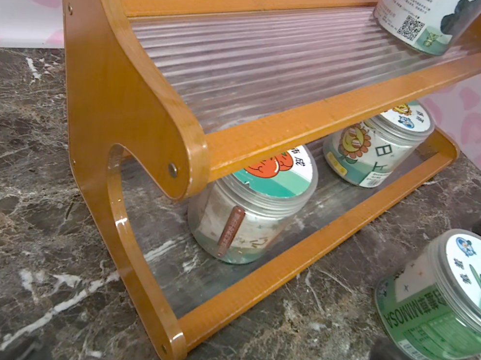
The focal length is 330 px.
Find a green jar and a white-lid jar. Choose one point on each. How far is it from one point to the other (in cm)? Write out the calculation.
Green jar: pixel (458, 307), depth ≈ 24.4 cm
White-lid jar: pixel (247, 205), depth ≈ 22.6 cm
Gap in the image plane ≈ 17.6 cm
Depth gap = 24.4 − 22.6 = 1.8 cm
Distance = √(gap in the image plane² + depth gap²) = √(17.6² + 1.8²) = 17.7 cm
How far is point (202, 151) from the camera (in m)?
0.134
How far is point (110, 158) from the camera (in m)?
0.214
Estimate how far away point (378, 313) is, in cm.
31.1
